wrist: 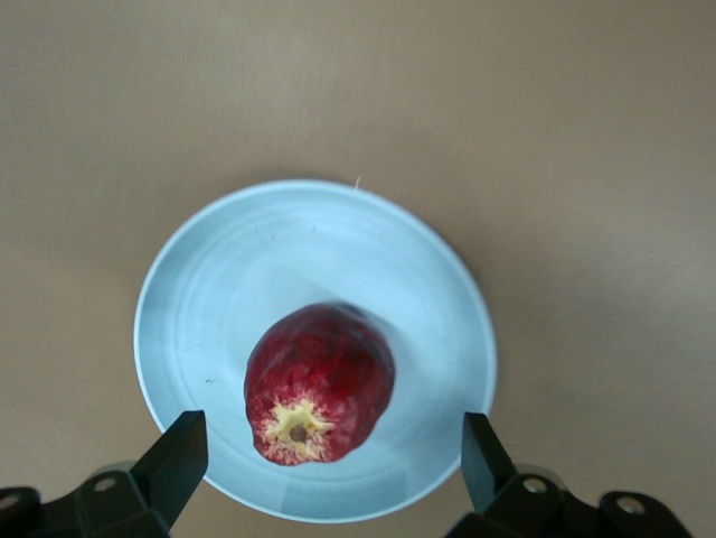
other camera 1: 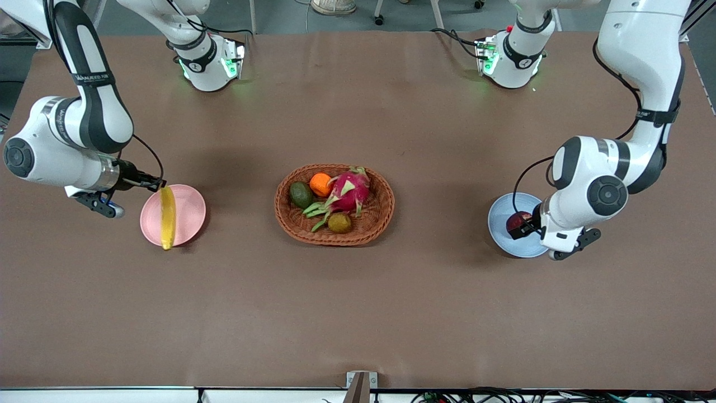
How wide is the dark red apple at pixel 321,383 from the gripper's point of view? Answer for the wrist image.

about 68 millimetres

